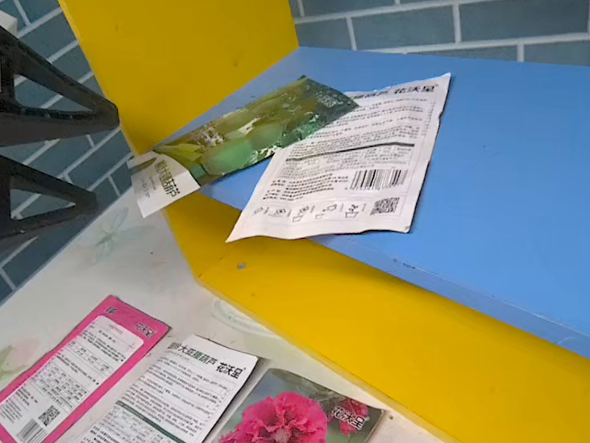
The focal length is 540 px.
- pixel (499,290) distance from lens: 25 cm.
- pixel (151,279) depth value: 61 cm.
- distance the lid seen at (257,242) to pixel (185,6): Lid not found.
